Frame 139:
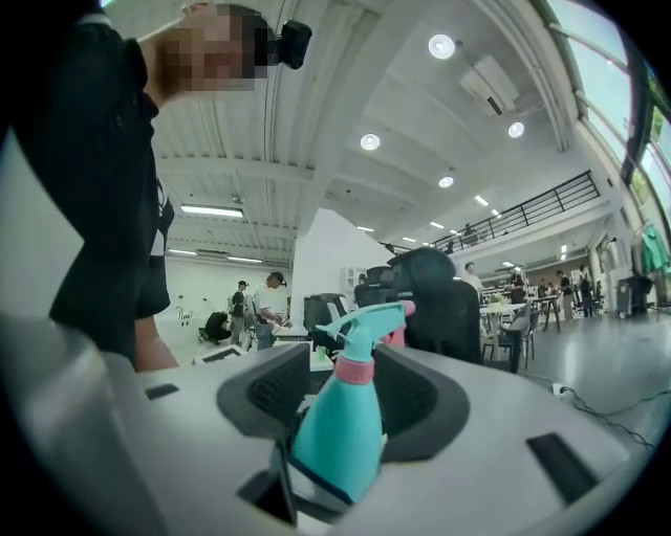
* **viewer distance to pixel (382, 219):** 6.7 m.
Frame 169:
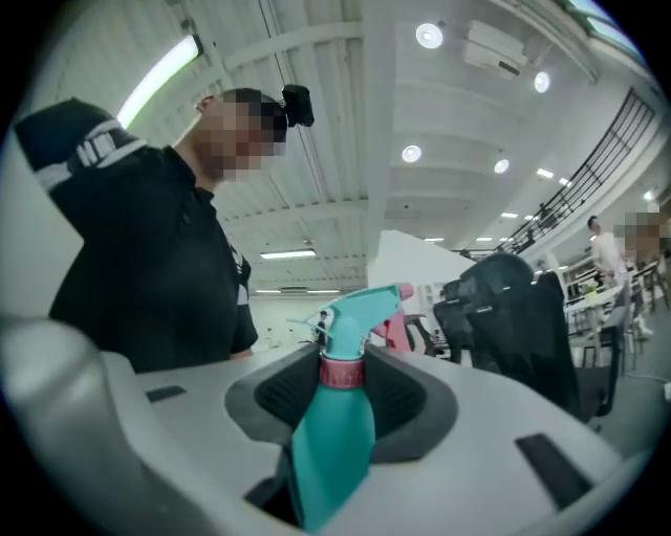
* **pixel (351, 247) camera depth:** 3.5 m.
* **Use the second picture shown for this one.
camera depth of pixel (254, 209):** 2.3 m.
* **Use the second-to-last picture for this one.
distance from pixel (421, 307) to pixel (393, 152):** 5.2 m.
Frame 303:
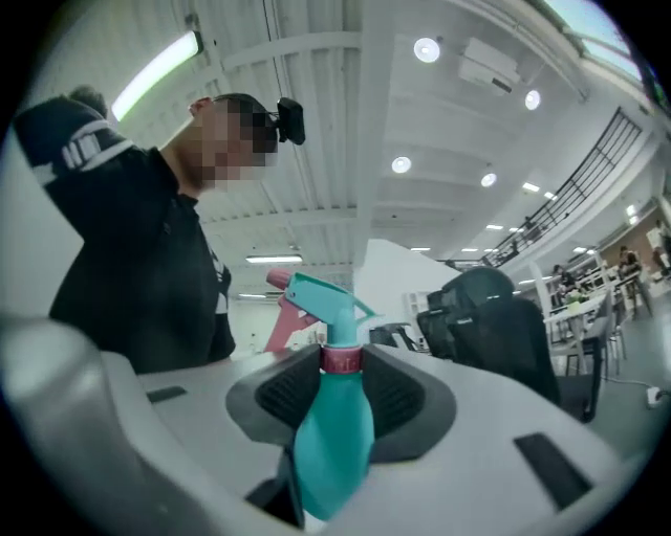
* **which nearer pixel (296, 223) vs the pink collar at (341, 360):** The pink collar at (341, 360).
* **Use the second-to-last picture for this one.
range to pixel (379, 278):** 3.4 m.
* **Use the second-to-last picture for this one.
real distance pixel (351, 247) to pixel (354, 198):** 1.5 m.
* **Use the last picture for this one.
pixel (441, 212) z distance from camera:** 5.1 m.
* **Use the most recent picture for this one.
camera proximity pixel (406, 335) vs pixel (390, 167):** Pixel (406, 335).
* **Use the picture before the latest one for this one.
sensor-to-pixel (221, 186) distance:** 1.7 m.
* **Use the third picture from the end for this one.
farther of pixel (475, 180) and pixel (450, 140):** Pixel (475, 180).
